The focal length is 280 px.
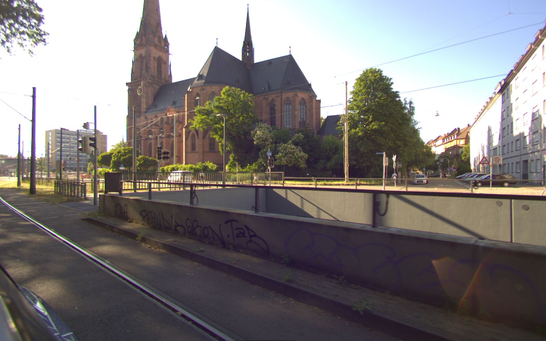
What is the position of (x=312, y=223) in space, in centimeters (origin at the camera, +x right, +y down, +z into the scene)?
(202, 242, 1299)

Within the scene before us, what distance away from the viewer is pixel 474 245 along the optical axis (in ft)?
29.3

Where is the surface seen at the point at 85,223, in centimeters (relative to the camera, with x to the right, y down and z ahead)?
(-690, 198, 1069)

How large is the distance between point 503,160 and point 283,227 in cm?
5280

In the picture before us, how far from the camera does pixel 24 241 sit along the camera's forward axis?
7742 millimetres

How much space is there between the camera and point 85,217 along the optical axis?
1242cm

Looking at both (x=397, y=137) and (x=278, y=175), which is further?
(x=278, y=175)

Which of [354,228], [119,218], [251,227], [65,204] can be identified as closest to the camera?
[119,218]

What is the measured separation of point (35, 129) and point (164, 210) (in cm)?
1712

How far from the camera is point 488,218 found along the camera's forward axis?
871 centimetres

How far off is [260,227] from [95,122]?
932cm

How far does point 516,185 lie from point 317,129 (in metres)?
41.2

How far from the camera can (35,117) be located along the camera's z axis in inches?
819

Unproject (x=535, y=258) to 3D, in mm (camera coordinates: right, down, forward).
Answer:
(7375, 2382, 7848)

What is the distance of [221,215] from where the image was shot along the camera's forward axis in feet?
42.4

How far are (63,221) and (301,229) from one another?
9.98 meters

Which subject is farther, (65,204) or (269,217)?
(65,204)

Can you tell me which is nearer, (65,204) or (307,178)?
(65,204)

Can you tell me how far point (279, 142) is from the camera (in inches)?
1772

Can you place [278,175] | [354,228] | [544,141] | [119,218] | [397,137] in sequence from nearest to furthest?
[119,218] → [354,228] → [544,141] → [397,137] → [278,175]

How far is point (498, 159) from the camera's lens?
5230 centimetres

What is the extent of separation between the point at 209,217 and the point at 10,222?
25.4 ft

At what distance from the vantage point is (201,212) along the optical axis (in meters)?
12.1
